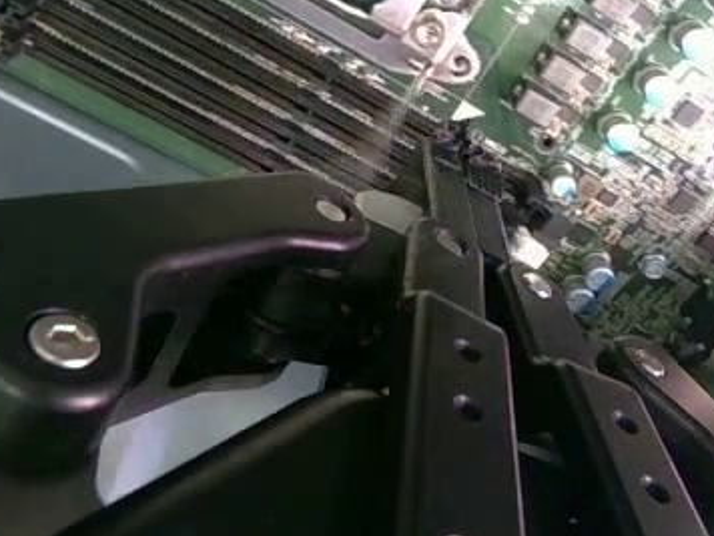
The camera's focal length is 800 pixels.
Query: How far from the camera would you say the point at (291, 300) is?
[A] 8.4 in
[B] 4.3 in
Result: B
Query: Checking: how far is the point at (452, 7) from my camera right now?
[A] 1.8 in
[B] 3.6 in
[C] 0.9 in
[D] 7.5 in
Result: D
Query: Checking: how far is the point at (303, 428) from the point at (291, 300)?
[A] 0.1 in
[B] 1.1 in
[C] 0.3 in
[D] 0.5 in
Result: B
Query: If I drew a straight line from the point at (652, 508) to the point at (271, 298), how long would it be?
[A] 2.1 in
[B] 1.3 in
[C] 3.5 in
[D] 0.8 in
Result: A
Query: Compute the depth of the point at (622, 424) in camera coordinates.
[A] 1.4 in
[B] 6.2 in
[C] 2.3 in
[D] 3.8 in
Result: D
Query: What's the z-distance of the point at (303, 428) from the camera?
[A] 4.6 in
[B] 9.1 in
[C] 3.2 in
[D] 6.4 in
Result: C
